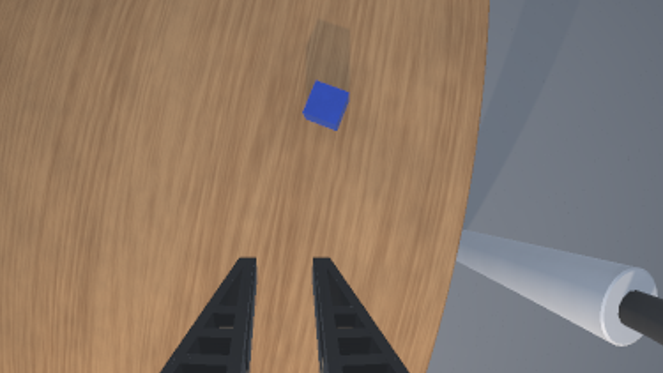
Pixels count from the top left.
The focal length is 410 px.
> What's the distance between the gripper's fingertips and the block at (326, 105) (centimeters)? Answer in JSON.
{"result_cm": 25.9}
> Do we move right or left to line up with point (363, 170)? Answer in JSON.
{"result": "right"}
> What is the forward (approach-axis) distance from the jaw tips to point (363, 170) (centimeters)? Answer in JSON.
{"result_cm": 25.1}
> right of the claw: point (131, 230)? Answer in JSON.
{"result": false}
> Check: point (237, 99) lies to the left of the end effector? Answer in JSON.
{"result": true}
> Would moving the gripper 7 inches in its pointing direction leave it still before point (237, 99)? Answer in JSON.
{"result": true}
